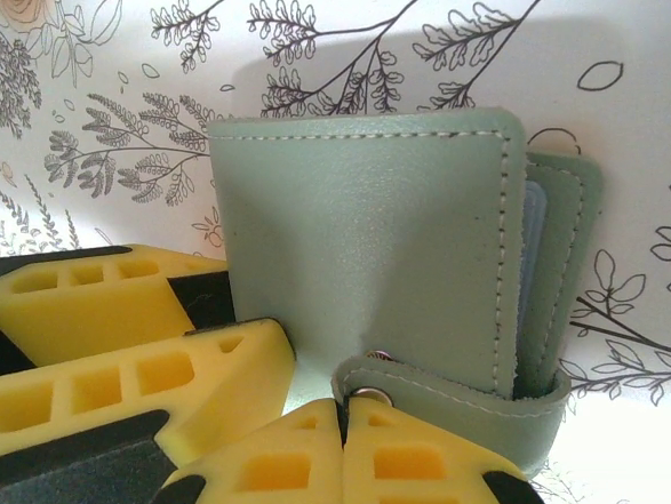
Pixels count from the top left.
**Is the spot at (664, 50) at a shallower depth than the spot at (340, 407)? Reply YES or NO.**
YES

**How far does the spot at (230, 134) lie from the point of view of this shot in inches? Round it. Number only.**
4

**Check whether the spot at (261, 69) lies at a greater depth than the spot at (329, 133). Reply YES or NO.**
YES

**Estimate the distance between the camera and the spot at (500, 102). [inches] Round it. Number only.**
3

